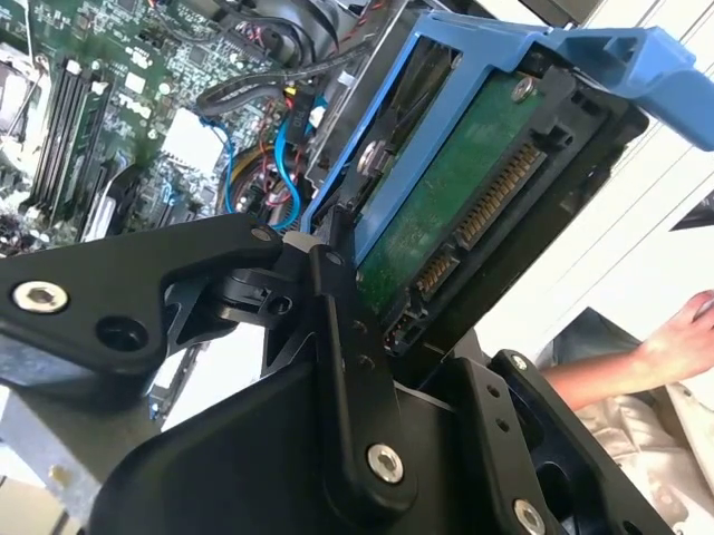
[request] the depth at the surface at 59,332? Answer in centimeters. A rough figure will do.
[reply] Around 6 centimetres
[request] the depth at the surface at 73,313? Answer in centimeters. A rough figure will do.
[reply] Around 7 centimetres
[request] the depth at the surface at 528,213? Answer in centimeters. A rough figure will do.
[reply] Around 9 centimetres
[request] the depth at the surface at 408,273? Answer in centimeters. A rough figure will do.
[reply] Around 11 centimetres
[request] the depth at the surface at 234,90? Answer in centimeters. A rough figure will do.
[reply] Around 23 centimetres
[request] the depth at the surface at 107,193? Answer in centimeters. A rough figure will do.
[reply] Around 34 centimetres
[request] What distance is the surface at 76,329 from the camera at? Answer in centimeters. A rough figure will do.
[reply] Around 7 centimetres
